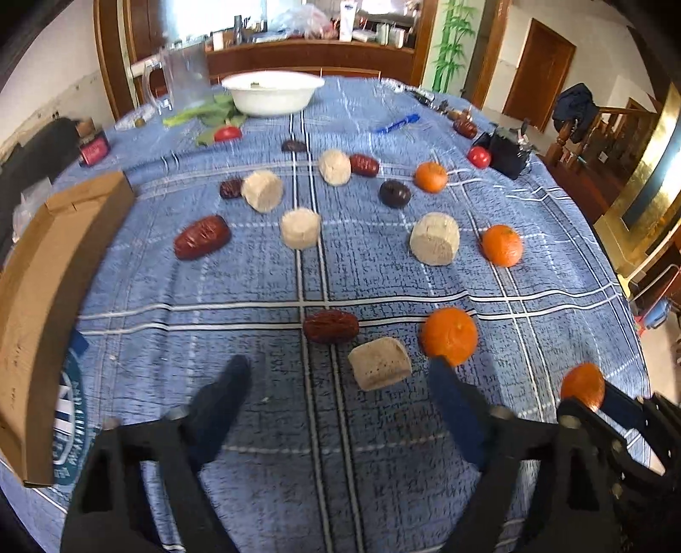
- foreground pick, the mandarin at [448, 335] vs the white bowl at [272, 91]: the mandarin
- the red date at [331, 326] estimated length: 31 mm
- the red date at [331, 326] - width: 19 mm
